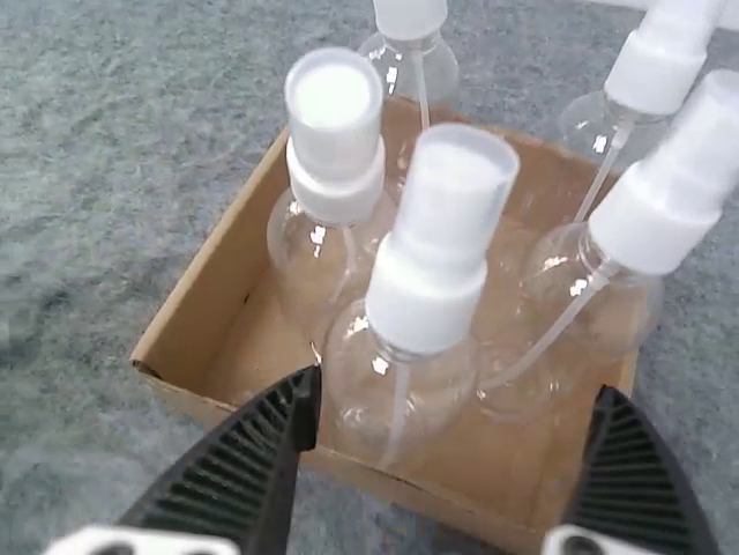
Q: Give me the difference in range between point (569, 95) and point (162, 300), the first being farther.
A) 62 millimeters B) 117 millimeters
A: B)
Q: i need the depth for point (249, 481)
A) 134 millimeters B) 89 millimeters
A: B)
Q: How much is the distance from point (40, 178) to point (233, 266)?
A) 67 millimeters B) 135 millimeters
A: B)
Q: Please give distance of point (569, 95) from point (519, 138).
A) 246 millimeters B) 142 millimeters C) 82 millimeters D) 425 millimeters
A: B)
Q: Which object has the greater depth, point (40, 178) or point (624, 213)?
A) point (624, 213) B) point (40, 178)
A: B)
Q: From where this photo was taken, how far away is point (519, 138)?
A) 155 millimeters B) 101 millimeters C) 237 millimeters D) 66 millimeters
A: C)
